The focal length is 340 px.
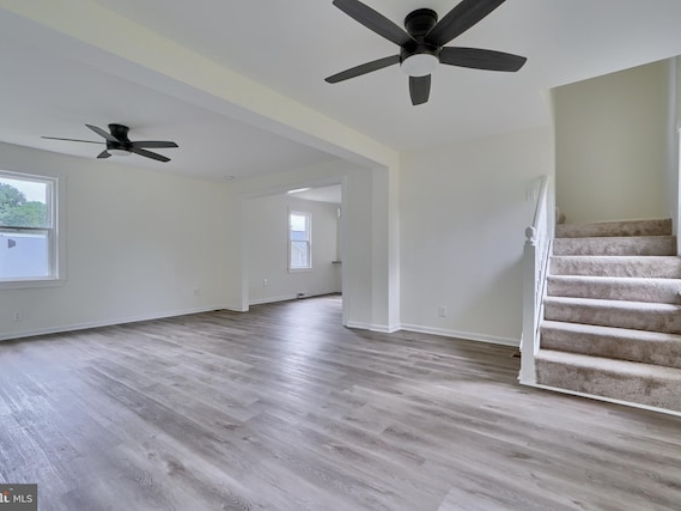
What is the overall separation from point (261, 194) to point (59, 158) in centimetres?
296

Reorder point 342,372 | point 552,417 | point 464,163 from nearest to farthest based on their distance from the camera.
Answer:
point 552,417 < point 342,372 < point 464,163

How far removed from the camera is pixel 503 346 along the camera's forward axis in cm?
400

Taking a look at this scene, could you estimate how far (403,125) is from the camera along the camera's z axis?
12.4 ft

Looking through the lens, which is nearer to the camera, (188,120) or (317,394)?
(317,394)

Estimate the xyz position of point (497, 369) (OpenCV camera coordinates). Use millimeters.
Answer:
(1489, 1079, 3250)

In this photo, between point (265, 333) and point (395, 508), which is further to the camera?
point (265, 333)

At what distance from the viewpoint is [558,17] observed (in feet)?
6.79

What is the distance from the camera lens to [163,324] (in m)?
5.38

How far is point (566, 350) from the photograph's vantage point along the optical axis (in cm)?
298

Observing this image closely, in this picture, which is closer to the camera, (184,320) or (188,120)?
(188,120)

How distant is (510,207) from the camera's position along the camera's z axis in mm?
4016

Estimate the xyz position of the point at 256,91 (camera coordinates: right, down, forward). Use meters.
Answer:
(-0.70, -1.37, 2.84)

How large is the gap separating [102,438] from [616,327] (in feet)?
13.2

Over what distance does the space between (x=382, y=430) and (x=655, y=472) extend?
4.62 ft

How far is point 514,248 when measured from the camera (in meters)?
3.98

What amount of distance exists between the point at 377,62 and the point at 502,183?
8.59ft

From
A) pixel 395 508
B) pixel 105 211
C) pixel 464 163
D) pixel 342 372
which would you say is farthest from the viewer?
pixel 105 211

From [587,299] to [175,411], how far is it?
12.2ft

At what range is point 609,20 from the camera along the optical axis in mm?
2110

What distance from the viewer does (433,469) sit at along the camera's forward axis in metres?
1.79

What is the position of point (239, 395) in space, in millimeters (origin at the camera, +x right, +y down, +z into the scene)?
(-804, 1118, 2716)

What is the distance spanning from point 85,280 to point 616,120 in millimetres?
7924
